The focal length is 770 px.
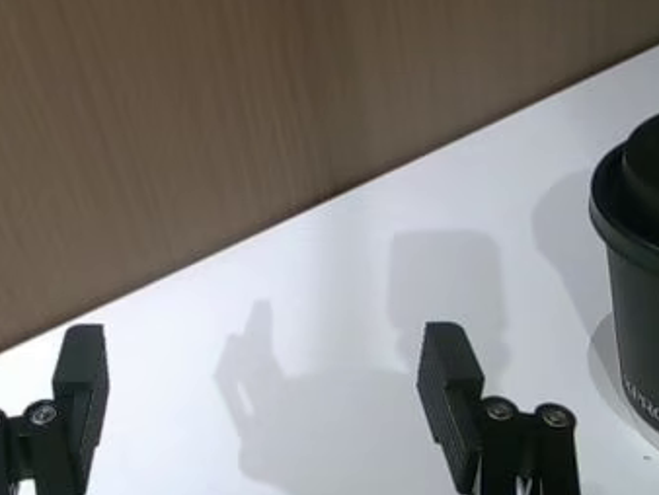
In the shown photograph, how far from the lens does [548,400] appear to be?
309 millimetres

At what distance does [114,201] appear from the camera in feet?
1.256

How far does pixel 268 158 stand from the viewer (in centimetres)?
42.5

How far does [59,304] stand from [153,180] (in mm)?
82

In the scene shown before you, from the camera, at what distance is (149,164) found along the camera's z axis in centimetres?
38.5

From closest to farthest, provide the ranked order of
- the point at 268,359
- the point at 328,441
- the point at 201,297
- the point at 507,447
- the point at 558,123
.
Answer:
the point at 507,447
the point at 328,441
the point at 268,359
the point at 201,297
the point at 558,123

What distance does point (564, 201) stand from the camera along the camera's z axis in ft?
1.364

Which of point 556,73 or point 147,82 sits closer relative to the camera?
point 147,82

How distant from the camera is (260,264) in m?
0.413

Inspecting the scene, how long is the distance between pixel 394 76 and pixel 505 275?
0.468 feet

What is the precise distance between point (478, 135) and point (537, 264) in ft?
0.445

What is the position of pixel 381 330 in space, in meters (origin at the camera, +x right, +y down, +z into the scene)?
(0.022, 0.037, 0.356)

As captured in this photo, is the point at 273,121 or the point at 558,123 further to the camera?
the point at 558,123

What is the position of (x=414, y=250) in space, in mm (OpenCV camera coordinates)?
(42, 1, 401)

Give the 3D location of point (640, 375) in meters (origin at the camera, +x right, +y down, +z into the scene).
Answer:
(0.103, 0.042, 0.273)

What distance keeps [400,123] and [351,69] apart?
5.5 centimetres

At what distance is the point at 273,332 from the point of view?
1.201 ft

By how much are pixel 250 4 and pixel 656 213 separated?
22.8 cm

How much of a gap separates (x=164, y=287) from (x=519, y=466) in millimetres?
282

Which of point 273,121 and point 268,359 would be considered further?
point 273,121

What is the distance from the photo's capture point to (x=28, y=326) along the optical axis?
15.25 inches

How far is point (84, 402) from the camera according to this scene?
161 mm

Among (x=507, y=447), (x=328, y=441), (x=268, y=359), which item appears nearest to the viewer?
(x=507, y=447)
